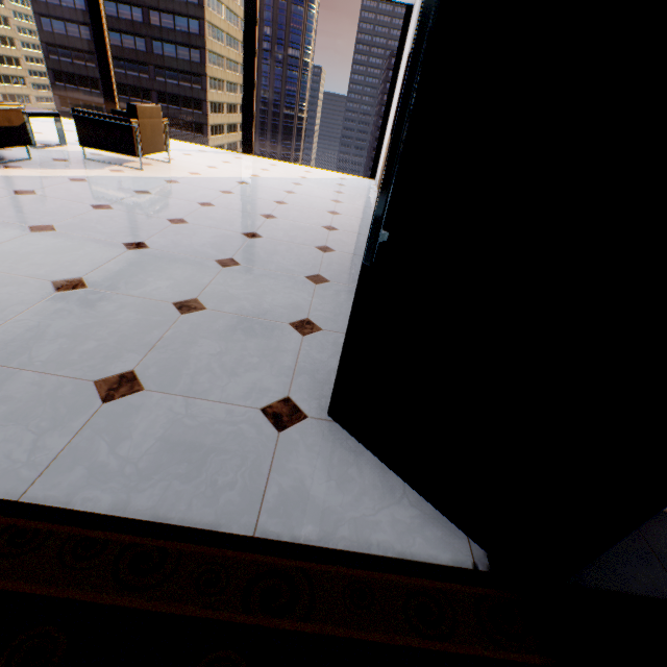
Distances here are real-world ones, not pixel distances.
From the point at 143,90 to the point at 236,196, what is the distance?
2805 inches

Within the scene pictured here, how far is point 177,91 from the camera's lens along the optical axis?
182 feet

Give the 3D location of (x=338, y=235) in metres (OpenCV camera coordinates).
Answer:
(0.05, -1.14, 3.87)

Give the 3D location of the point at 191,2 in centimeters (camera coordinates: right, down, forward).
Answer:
(-2113, -4914, 4953)

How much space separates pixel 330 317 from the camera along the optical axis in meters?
2.31

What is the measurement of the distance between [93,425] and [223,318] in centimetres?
93

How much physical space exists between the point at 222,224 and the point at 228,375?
92.7 inches

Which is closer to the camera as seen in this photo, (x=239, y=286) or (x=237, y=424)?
(x=237, y=424)

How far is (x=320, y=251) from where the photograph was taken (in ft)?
10.9

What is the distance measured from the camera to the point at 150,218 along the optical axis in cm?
329

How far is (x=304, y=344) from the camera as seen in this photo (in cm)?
200

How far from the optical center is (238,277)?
2564 millimetres

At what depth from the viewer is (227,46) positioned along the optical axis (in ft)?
197

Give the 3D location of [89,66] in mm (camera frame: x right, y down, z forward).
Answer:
(-39938, -43685, 54500)

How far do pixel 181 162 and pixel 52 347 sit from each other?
527cm

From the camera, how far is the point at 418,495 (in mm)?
1307

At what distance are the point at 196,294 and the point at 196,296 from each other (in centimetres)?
3

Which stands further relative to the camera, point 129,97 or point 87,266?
point 129,97

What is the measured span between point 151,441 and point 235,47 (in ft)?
278

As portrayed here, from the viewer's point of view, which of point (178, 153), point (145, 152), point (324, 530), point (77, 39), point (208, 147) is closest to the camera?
point (324, 530)

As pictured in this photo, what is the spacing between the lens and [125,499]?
1111 millimetres

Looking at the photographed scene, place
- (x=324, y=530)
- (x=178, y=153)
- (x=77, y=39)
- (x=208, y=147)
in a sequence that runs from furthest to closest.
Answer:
(x=77, y=39) → (x=208, y=147) → (x=178, y=153) → (x=324, y=530)

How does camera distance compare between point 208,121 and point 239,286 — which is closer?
point 239,286
